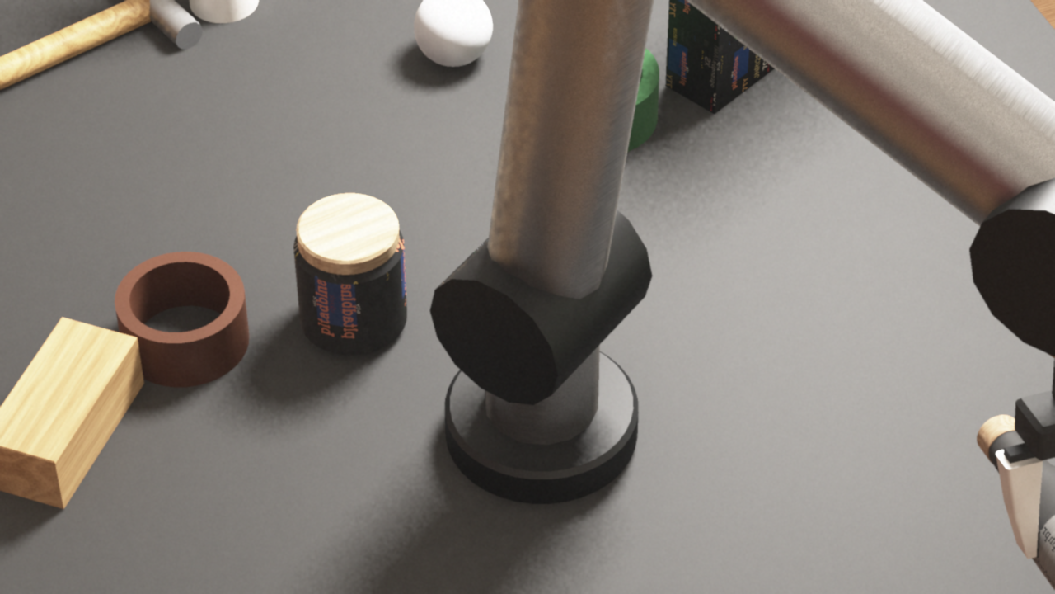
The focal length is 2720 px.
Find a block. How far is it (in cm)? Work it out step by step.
Location: (66, 410)
Endpoints: (10, 492), (112, 332)
Apparent span = sqrt((112 - 10)^2 + (492 - 332)^2) = 190 px
Physical span: about 14.2 cm
Distance = focal length * physical span / apparent span = 2720 * 14.2 / 190 = 203.3 cm
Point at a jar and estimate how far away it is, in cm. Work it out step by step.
Location: (350, 274)
Endpoints: (344, 194), (357, 354)
Apparent span = sqrt((357 - 344)^2 + (354 - 194)^2) = 161 px
Physical span: about 12.2 cm
Distance = focal length * physical span / apparent span = 2720 * 12.2 / 161 = 206.1 cm
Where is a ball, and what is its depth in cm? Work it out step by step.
Location: (452, 30)
Endpoints: (414, 33), (491, 33)
Apparent span = 491 - 414 = 77 px
Physical span: about 6.4 cm
Distance = focal length * physical span / apparent span = 2720 * 6.4 / 77 = 226.1 cm
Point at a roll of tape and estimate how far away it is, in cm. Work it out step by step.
Location: (178, 289)
Endpoints: (173, 252), (192, 385)
Apparent span = sqrt((192 - 173)^2 + (385 - 252)^2) = 134 px
Physical span: about 10.8 cm
Distance = focal length * physical span / apparent span = 2720 * 10.8 / 134 = 219.2 cm
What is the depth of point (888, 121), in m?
1.575
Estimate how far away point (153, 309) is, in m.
2.106
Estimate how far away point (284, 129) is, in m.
2.264
